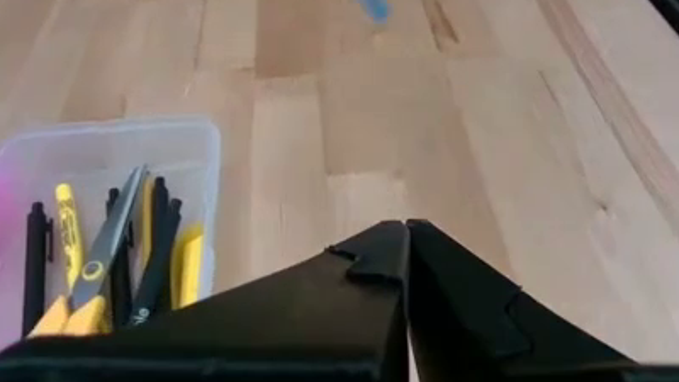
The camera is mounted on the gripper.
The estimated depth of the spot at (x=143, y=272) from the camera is 29.5 centimetres.
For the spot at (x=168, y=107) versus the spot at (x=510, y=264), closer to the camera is the spot at (x=510, y=264).
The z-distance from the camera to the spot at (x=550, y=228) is 31.1 centimetres.
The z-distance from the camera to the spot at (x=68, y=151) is 33.6 centimetres.
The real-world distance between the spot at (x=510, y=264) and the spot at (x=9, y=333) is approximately 26.3 centimetres.
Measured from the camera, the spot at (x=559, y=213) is 31.7 centimetres away.
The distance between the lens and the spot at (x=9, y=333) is 28.5 centimetres.
